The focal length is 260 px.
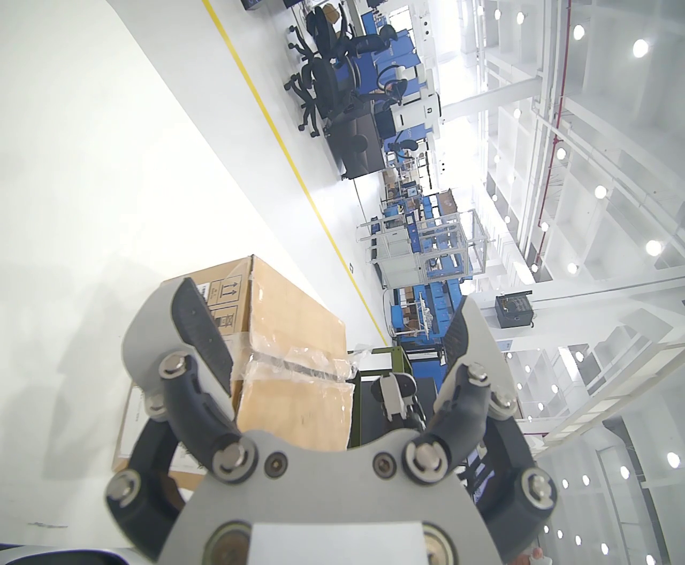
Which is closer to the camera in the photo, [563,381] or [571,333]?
[571,333]

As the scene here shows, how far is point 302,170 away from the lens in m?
2.494

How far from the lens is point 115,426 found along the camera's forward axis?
275mm

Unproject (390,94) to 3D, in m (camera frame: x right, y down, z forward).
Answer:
(0.615, -2.061, 2.698)

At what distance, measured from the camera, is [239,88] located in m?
1.713

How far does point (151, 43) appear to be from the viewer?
1.076m

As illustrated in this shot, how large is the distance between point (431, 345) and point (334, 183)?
10.756ft

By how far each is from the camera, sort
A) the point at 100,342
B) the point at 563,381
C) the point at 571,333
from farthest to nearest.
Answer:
the point at 563,381 > the point at 571,333 > the point at 100,342

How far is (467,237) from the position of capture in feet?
14.504

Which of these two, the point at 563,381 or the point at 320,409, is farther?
the point at 563,381

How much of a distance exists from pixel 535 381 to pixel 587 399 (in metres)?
1.138

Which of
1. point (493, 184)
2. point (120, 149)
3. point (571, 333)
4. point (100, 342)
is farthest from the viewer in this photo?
point (493, 184)

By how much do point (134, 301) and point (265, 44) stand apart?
287.3 centimetres

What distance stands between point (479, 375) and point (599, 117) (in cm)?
566.5

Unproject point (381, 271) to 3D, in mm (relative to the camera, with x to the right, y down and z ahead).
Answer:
(875, -242, 4651)

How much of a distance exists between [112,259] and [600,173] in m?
6.209

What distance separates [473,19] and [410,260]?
5123 mm

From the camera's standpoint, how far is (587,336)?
14.046 ft

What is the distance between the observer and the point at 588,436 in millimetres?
4753

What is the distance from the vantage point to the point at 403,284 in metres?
4.856

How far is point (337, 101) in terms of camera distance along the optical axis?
2.512 m

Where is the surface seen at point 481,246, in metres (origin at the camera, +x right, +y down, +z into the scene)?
(2.482, -0.647, 4.241)

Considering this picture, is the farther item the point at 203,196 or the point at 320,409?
the point at 203,196
